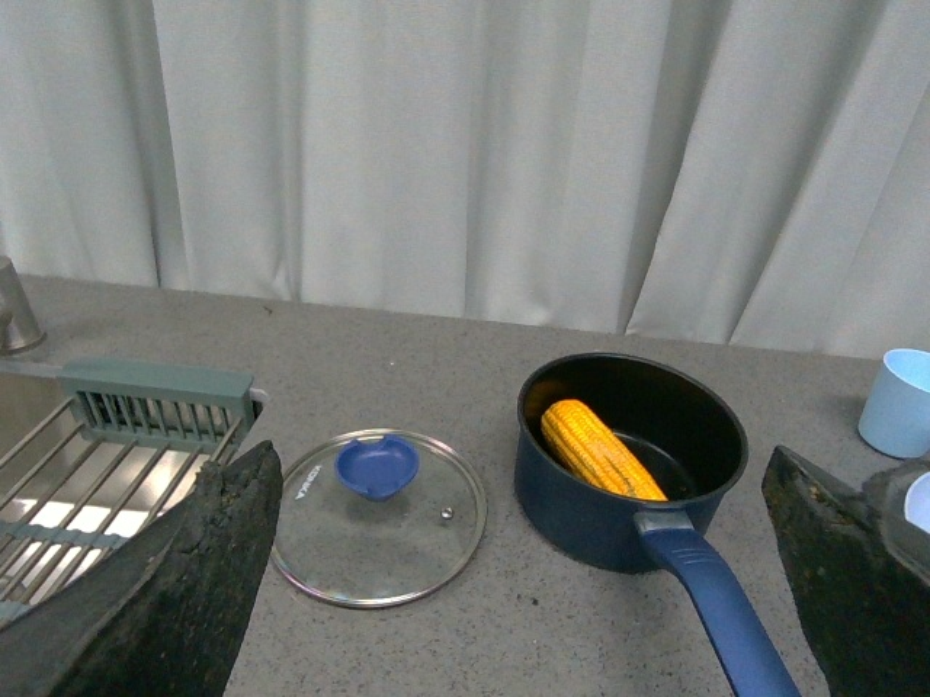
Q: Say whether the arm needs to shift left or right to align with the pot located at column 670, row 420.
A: Right
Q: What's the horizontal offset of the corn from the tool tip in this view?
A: 87 mm to the right
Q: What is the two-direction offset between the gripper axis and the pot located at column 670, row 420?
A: 170 mm to the right, 233 mm down
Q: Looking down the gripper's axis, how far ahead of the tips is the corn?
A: About 265 mm
